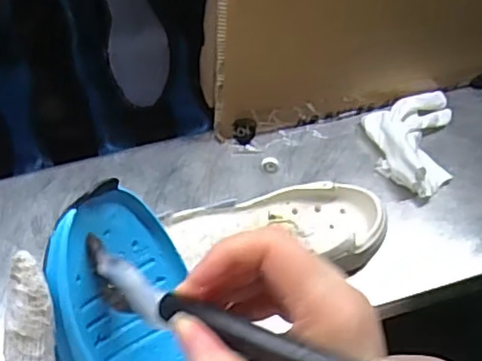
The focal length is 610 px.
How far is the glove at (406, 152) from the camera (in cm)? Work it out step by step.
Edges: (421, 93), (421, 198)
Real size ~ 11.1 cm
Apparent size = 198 - 93 = 105 px
Depth = focal length * real size / apparent size = 610 * 11.1 / 105 = 64.5 cm
